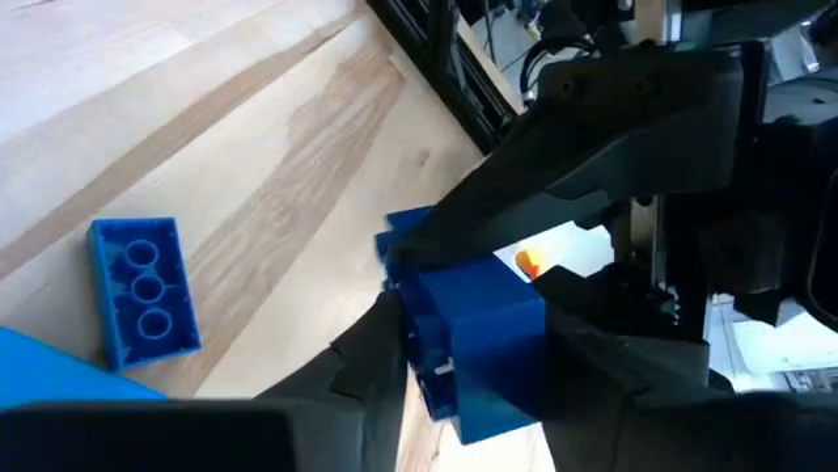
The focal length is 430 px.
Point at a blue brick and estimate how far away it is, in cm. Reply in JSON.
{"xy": [144, 300], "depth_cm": 18.0}
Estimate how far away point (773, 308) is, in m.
0.124
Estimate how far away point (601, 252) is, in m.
0.474
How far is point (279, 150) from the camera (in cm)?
28.4
